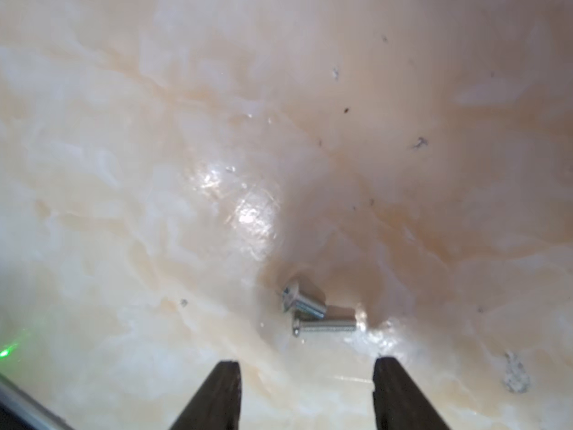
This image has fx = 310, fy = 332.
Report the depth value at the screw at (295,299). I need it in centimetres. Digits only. 11.0
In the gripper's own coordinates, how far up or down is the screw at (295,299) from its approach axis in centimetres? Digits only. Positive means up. +1.2
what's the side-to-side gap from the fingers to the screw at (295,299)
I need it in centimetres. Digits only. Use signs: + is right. -0.3
